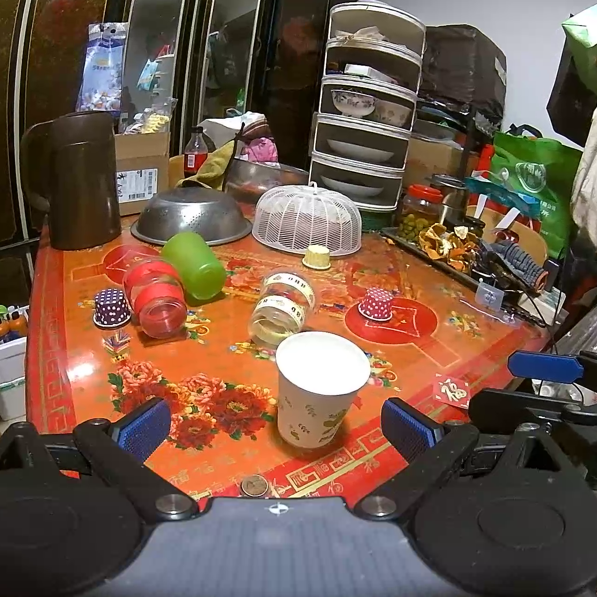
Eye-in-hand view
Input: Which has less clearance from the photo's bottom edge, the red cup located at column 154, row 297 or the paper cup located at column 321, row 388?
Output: the paper cup
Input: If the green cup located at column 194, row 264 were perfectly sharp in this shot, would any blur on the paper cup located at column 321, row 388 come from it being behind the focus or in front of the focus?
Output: in front of the focus
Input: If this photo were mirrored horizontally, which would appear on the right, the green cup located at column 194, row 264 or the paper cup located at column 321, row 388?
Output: the green cup
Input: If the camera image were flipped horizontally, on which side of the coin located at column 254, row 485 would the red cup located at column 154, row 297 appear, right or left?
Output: right
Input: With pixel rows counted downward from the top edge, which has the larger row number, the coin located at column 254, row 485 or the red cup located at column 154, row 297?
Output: the coin
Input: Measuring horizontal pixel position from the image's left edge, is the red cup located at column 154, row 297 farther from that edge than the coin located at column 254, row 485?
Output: no
